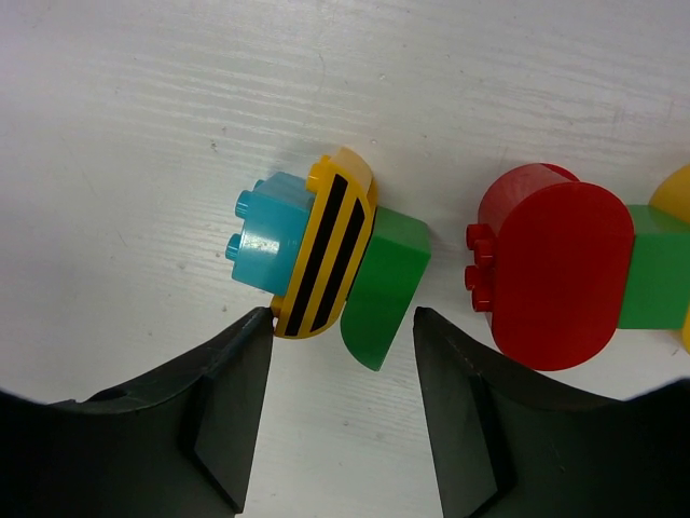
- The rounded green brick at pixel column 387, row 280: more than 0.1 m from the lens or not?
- Yes
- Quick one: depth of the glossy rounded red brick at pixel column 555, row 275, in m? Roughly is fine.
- 0.13 m
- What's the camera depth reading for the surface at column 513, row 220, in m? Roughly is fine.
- 0.12 m
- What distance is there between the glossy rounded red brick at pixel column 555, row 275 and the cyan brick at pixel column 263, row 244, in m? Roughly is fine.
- 0.09 m
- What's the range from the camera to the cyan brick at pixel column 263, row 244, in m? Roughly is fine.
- 0.13 m
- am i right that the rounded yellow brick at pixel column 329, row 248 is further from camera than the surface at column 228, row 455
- Yes
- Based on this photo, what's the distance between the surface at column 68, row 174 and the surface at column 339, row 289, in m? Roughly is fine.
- 0.12 m
